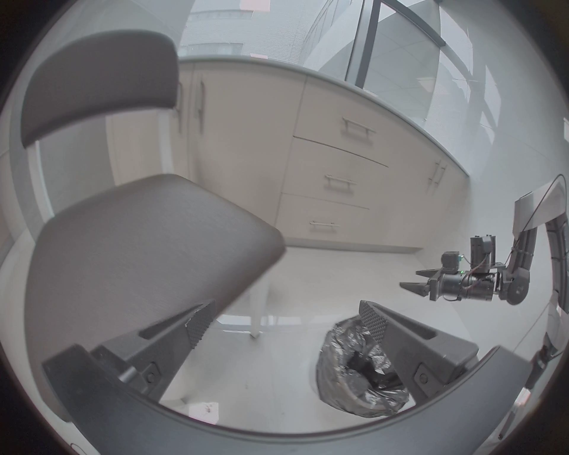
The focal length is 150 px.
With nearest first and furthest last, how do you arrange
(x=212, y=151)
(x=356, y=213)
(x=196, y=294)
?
(x=196, y=294) < (x=212, y=151) < (x=356, y=213)

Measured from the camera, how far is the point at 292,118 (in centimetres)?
45.4

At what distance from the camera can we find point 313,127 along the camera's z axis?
1.571 feet

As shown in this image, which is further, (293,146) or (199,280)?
(293,146)

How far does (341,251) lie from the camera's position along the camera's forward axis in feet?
3.07

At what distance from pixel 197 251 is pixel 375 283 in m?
0.90

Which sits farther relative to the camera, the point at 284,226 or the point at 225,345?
the point at 284,226

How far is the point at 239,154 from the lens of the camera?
0.51 m

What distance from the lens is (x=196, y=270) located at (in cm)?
12.5

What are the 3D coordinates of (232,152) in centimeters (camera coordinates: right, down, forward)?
(-18.5, -27.2, 50.4)

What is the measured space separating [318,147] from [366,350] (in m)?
0.66

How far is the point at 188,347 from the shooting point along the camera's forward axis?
6.0 centimetres

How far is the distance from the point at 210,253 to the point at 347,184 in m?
0.63

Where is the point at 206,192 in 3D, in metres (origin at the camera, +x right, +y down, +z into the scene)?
(-0.147, -0.068, 0.268)

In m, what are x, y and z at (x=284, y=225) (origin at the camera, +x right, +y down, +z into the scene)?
(-0.001, -0.010, 0.722)

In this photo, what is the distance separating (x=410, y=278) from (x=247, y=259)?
116.9 cm

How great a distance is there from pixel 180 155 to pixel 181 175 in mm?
81

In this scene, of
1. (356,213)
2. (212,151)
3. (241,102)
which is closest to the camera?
(241,102)

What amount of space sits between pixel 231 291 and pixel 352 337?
31.4 cm

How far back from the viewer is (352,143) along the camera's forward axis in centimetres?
51.7

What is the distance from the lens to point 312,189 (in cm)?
62.4

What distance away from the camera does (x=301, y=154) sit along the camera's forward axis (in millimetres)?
535
